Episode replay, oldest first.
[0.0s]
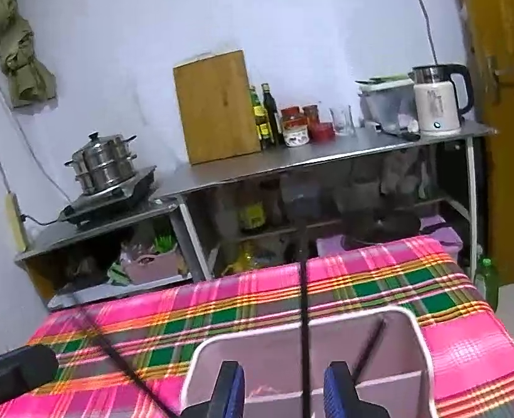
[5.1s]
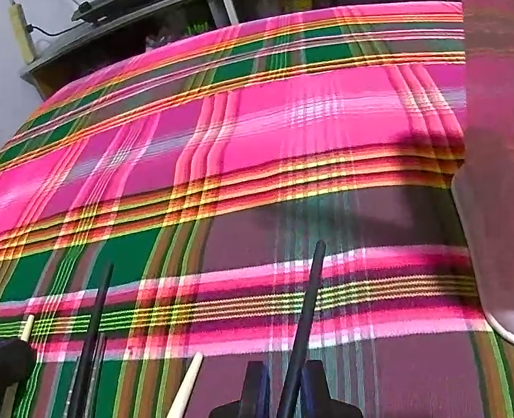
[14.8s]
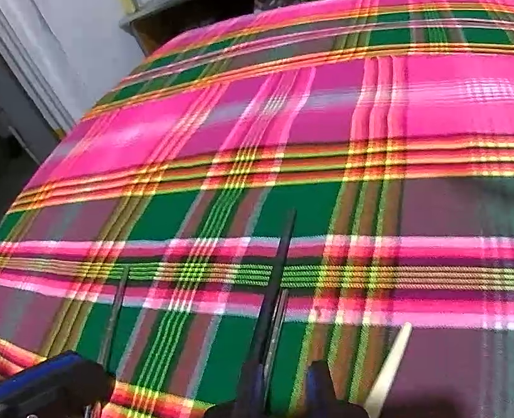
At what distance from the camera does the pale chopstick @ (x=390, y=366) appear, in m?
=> 0.11 m
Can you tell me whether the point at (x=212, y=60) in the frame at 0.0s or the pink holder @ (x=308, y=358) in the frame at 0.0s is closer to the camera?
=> the pink holder @ (x=308, y=358) in the frame at 0.0s
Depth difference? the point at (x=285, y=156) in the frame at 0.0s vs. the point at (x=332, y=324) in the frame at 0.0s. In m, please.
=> 1.12 m
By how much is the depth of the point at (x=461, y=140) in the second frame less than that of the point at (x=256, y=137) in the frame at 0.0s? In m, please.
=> 1.39 m
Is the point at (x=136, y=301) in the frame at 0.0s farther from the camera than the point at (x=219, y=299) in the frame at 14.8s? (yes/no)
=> yes
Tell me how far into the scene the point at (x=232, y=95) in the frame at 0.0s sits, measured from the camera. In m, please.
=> 1.56 m
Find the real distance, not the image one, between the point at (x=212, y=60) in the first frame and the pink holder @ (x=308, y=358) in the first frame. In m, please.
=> 1.52 m
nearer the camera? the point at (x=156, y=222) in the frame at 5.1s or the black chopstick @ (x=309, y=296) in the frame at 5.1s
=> the black chopstick @ (x=309, y=296) in the frame at 5.1s
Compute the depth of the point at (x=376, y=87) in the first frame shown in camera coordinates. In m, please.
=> 1.34 m
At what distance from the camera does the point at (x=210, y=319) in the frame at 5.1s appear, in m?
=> 0.15 m
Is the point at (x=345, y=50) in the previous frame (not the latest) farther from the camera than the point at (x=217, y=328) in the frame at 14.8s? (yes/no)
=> yes
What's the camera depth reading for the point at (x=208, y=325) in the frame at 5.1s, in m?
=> 0.15 m
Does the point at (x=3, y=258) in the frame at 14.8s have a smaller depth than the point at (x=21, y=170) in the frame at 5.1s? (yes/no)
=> yes
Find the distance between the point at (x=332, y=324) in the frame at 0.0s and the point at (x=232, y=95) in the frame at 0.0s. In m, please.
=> 1.43 m
